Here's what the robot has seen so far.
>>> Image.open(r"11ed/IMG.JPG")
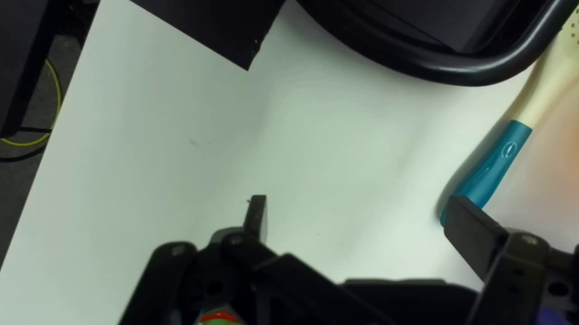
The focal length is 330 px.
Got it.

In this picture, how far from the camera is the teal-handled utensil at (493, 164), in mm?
194 mm

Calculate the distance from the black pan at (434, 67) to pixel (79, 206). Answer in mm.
252 mm

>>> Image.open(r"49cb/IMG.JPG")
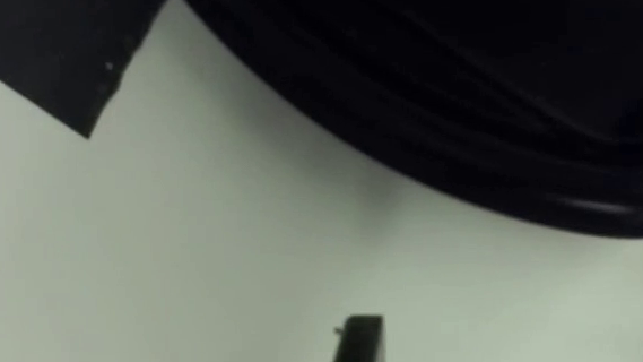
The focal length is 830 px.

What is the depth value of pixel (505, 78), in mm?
179 mm

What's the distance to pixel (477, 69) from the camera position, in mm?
179 mm

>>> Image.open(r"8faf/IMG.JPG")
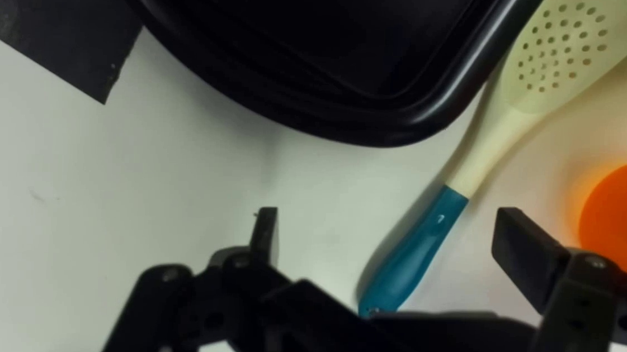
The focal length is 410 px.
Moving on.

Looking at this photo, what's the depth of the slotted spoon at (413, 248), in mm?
185 mm

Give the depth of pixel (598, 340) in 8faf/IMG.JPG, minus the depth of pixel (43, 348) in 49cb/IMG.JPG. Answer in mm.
-140 mm

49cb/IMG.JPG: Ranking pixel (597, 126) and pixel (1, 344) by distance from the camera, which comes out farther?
pixel (1, 344)

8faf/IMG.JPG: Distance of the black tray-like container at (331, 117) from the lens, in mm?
151 mm

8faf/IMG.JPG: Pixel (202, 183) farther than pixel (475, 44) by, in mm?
55 mm

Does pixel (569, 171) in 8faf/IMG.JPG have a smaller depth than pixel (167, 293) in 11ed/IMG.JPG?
no

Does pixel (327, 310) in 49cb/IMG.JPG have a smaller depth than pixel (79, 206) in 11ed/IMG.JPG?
yes

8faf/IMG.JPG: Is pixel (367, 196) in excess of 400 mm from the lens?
no

